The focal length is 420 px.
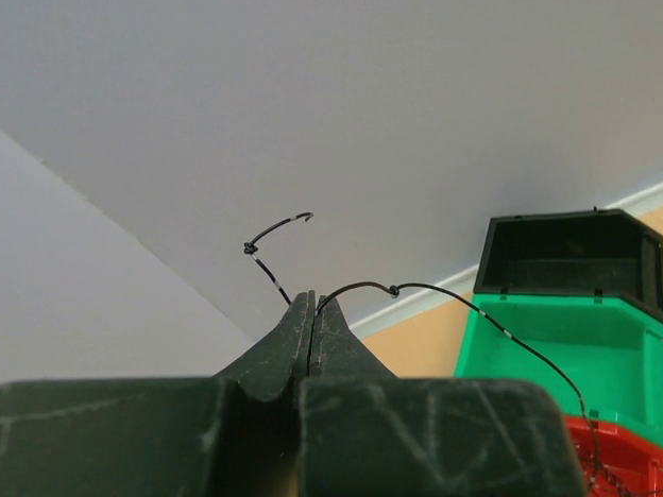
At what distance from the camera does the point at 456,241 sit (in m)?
0.56

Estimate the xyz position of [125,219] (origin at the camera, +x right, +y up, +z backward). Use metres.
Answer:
(-0.233, 0.033, -0.470)

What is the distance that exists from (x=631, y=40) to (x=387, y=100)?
0.25 meters

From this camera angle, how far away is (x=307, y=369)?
83 millimetres

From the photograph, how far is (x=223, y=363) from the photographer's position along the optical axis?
0.53 meters

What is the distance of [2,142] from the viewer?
0.39 metres

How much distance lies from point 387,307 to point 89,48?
474 millimetres

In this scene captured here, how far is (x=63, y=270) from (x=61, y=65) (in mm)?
182

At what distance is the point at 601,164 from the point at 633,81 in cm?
10.1

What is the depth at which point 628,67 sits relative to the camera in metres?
0.44

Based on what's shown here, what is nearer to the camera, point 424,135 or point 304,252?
point 424,135

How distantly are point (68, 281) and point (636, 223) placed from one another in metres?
0.58

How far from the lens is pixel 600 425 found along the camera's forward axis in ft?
1.09

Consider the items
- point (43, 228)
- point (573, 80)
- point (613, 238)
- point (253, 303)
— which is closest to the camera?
point (43, 228)

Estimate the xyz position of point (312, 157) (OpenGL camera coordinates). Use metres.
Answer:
(-0.020, 0.099, -0.458)

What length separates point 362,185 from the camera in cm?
48.8

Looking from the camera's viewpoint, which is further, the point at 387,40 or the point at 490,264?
the point at 490,264

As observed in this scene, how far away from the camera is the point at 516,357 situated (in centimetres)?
47.8

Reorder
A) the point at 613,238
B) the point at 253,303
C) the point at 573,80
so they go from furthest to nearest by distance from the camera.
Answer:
the point at 253,303 > the point at 613,238 > the point at 573,80

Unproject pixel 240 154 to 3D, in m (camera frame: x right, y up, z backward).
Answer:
(-0.096, 0.100, -0.444)

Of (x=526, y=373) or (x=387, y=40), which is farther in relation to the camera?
(x=526, y=373)

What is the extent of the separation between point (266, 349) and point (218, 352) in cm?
46.3

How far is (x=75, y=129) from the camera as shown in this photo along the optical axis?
404 millimetres
